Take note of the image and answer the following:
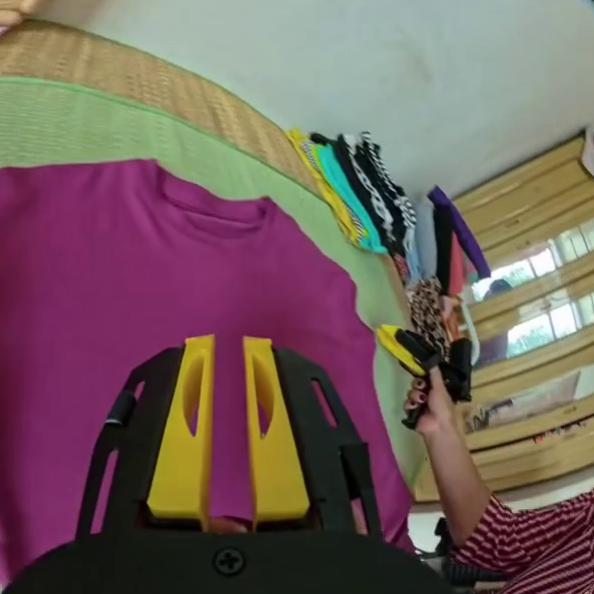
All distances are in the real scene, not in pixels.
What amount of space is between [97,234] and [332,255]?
0.522 meters

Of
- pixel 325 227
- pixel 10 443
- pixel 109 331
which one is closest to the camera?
pixel 10 443

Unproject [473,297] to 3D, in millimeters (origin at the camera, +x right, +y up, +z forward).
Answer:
(1105, 36, 1613)

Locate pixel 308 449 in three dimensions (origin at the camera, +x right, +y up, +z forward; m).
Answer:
(0.005, -0.042, 0.072)

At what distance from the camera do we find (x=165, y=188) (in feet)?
0.962

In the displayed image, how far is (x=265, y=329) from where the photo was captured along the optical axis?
0.342m

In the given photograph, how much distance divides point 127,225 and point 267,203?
254 mm

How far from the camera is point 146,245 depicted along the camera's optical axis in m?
0.245

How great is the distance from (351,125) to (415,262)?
25.89 inches

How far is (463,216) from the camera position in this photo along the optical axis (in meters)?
1.624

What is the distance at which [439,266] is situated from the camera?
1288 millimetres

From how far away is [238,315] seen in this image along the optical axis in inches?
12.29

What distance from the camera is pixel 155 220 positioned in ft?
0.869

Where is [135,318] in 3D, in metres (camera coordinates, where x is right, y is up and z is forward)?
(-0.133, -0.015, 0.207)

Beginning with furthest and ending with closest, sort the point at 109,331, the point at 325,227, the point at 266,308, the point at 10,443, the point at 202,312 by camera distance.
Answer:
the point at 325,227
the point at 266,308
the point at 202,312
the point at 109,331
the point at 10,443

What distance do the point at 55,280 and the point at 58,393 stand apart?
8.9 centimetres

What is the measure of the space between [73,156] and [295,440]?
1.107ft

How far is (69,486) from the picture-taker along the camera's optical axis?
11.0 cm

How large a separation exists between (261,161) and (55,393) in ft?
1.876

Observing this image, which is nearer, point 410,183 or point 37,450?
point 37,450

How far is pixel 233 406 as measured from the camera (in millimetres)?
254

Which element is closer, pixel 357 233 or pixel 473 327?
pixel 357 233

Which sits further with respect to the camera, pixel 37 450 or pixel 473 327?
pixel 473 327
